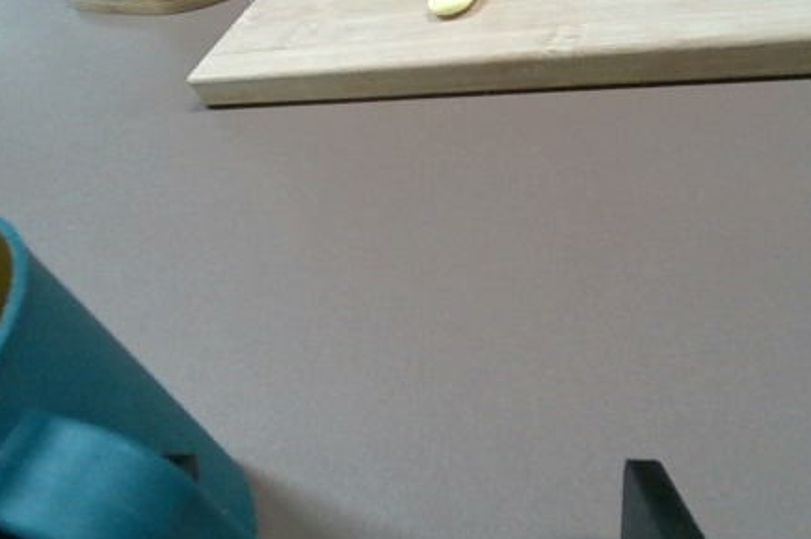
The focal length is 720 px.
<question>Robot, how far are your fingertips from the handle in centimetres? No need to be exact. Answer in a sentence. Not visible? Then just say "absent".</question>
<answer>It's 7 cm.</answer>
